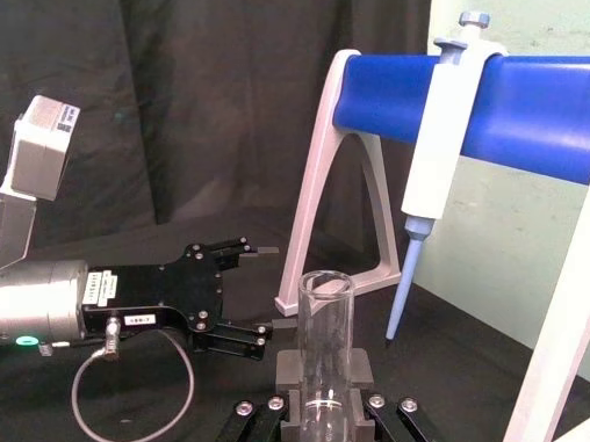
Between the spot at pixel (49, 378) and the spot at pixel (43, 125), the one more in the foreground is the spot at pixel (43, 125).
Along the camera's viewing axis, the spot at pixel (101, 156) is 69 centimeters out.
From the lens, the spot at pixel (287, 297) is about 51 centimeters away.
The depth of the spot at pixel (424, 309) is 52 centimeters.
